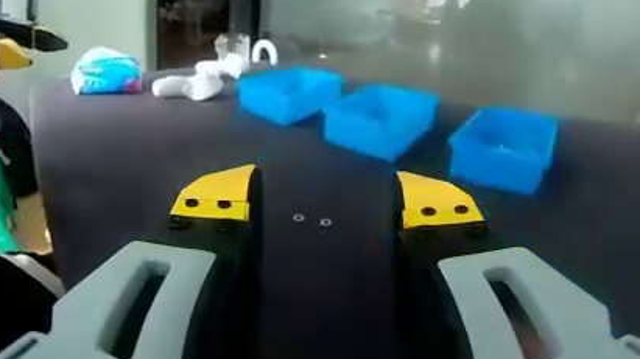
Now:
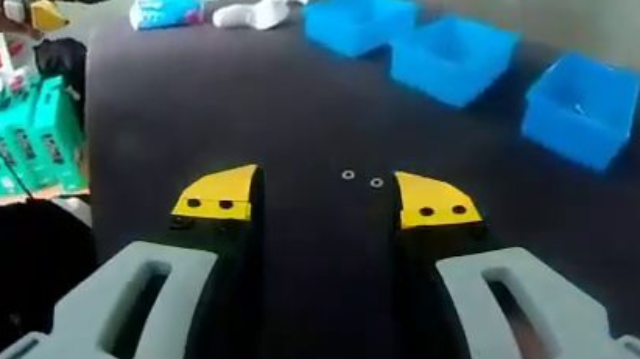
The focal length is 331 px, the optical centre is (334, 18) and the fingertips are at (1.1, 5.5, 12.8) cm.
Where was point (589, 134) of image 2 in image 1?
[515, 165]
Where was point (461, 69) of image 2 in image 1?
[389, 127]
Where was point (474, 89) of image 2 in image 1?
[402, 144]
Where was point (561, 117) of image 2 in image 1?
[487, 154]
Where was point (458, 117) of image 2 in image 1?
[390, 168]
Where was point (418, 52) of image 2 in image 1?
[349, 115]
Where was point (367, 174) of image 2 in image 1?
[316, 216]
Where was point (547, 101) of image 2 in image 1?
[472, 144]
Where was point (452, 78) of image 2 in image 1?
[381, 136]
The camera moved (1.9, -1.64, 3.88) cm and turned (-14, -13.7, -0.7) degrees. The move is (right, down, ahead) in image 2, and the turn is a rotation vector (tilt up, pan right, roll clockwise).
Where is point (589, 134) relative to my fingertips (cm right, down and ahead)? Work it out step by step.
In image 1: (515, 165)
Lens distortion: large, but it mostly cancels out here
Without the rotation = (515, 165) rotated by (14, 13.7, 0.7) degrees = (612, 95)
Disparity in y = 95 − 134 = -39 px
Pixels from centre = 95 − 18 = 77 px
Depth = (focal length × move down − pixels from centre × move ahead) ÷ disparity = (331 × (-1.64) − 77 × 3.88) ÷ (-39) = (-542.84 − 298.76) ÷ (-39) = -841.6 ÷ (-39) = 21.6 cm
Right of the camera ≈ 22.7 cm
Down from the camera ≈ 10.3 cm
Offset = (right, down, depth) − fingertips = (22.7, 10.3, 21.6) − (1.1, 5.5, 12.8) = (21.6, 4.8, 8.8) cm
Would closing now pinch that exact spot? no
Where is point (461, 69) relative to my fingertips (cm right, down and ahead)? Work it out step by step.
In image 1: (389, 127)
Lens distortion: too large to triangulate
Estimated depth ≈ 33.2 cm
Right of the camera ≈ 13.6 cm
Down from the camera ≈ 5.4 cm
Offset = (right, down, depth) − fingertips = (13.6, 5.4, 33.2) − (1.1, 5.5, 12.8) = (12.5, -0.1, 20.4) cm
Would closing now pinch that exact spot? no
